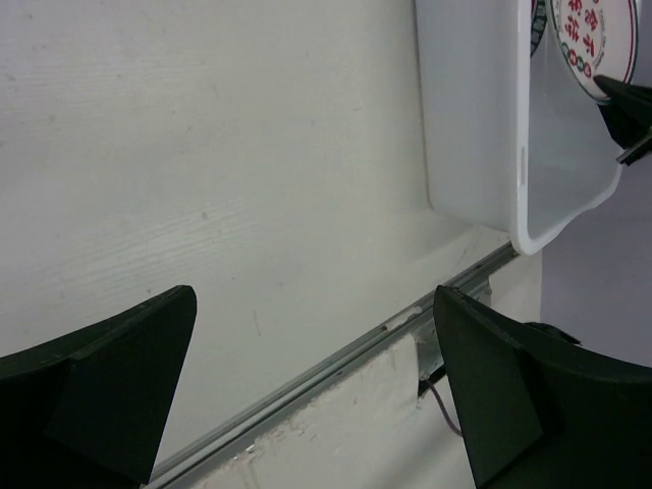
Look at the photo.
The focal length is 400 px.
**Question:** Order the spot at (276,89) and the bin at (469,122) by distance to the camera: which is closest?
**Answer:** spot at (276,89)

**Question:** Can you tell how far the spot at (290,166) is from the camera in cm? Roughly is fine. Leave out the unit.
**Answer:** 39

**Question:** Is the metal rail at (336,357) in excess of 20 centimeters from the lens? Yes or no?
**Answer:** yes

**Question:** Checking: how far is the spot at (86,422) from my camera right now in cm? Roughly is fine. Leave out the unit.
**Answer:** 8

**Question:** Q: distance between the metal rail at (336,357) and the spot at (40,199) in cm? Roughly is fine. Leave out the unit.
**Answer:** 34

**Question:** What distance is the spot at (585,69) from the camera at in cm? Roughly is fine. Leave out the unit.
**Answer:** 45

